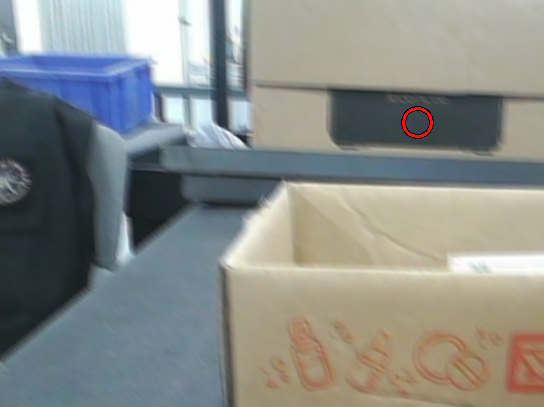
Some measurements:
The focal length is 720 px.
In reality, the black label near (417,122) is 8.0 cm wide.
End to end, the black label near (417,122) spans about 25.7 cm.
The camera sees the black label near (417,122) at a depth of 107.0 cm.
